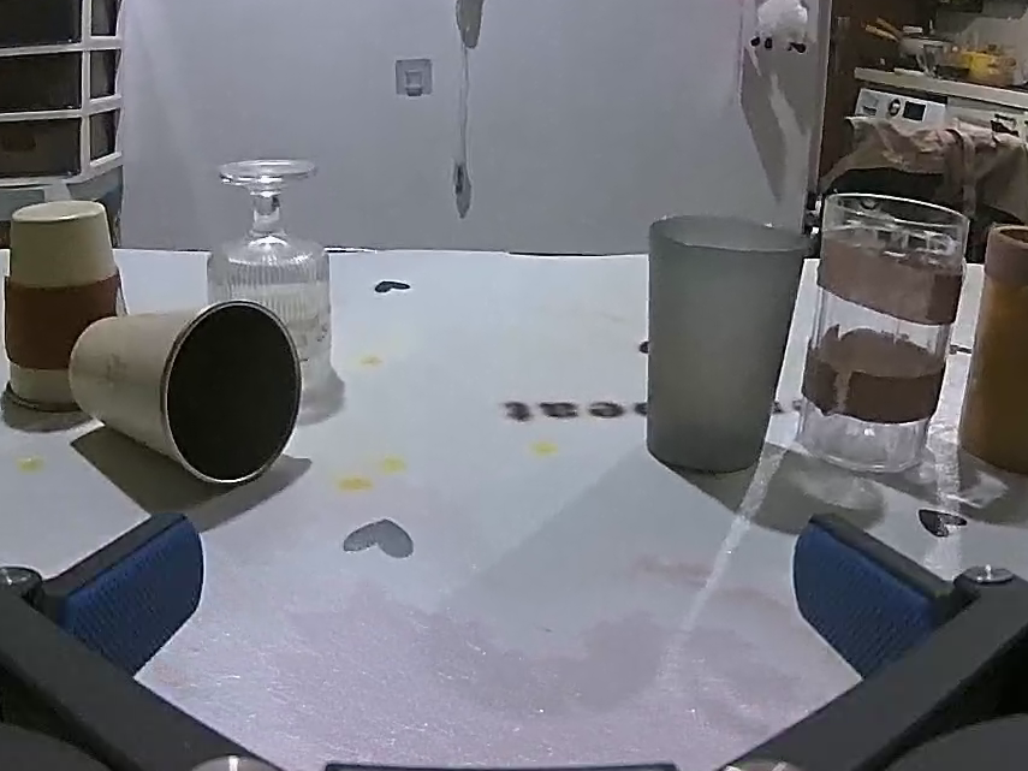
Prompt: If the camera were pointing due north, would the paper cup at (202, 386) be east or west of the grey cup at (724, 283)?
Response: west

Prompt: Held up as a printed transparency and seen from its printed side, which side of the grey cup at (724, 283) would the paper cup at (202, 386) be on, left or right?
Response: left

